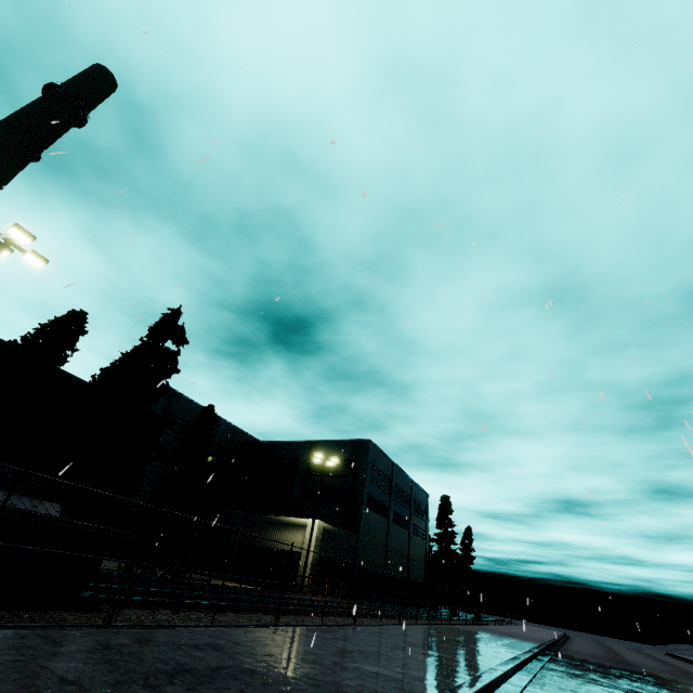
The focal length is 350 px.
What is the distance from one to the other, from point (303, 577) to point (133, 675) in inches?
973

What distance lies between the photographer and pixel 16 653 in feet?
13.6

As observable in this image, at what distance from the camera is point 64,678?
12.1ft

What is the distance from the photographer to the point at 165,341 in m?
21.7

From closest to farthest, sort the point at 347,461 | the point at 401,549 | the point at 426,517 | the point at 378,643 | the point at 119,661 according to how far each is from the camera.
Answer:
the point at 119,661, the point at 378,643, the point at 347,461, the point at 401,549, the point at 426,517

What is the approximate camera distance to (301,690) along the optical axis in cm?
467

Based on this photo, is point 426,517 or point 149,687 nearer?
point 149,687

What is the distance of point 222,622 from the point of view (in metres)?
9.00

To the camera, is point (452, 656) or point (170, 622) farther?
point (452, 656)

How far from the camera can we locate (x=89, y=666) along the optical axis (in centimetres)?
414

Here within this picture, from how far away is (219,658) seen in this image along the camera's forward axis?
544cm

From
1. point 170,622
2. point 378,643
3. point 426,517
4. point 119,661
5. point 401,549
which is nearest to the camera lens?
point 119,661

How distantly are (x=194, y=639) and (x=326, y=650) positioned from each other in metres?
2.93

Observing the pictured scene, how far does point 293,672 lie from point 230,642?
1978 millimetres

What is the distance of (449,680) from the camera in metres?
6.85

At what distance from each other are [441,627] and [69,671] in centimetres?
2163

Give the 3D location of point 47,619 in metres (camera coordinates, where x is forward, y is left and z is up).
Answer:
(6.11, 5.28, -4.82)

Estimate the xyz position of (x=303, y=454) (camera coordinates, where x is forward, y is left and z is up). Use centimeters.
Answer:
(4278, 528, -1330)

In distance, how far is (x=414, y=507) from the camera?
2010 inches

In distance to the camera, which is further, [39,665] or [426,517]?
[426,517]

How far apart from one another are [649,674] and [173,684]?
2608 cm

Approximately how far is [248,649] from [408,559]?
4611 centimetres

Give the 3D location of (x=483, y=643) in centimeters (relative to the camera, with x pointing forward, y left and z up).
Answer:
(1496, -591, -1283)
